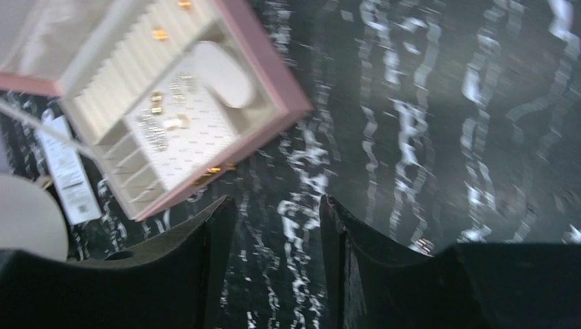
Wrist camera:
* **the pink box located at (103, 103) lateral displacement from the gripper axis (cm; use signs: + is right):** -20.6
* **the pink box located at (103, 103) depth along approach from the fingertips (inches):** 7.7
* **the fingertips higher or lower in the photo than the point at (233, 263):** higher
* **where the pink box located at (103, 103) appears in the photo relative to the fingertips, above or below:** above
